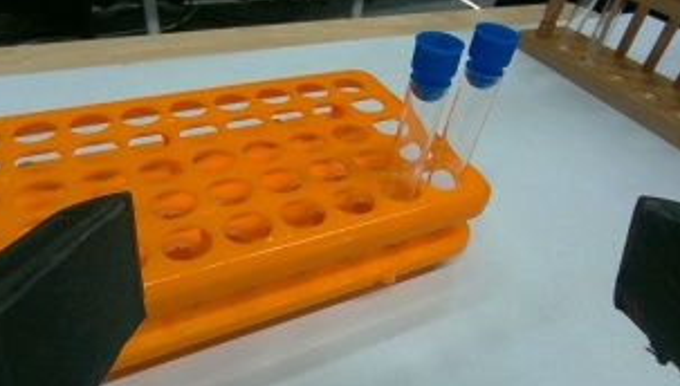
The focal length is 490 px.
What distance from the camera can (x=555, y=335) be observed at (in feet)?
0.714

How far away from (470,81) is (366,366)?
11.8 cm

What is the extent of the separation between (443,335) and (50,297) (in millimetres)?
177

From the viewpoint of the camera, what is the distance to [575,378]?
202 millimetres

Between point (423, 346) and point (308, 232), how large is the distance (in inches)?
2.86

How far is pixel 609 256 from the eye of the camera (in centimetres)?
26.1

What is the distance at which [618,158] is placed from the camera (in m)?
0.340

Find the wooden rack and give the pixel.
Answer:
(665, 68)

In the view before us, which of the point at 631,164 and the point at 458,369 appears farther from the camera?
the point at 631,164

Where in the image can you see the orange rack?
(135, 182)

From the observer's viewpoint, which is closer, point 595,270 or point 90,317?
point 90,317

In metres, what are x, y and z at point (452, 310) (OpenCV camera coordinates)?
(0.051, 0.054, 0.222)

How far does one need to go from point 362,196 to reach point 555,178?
0.550 feet

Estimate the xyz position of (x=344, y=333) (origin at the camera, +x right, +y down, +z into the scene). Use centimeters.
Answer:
(0.2, 5.9, 20.6)

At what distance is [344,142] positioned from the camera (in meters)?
0.238

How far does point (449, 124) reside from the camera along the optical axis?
0.198 m

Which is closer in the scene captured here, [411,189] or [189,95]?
[411,189]

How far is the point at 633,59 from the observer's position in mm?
484

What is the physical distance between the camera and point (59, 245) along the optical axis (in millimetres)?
65
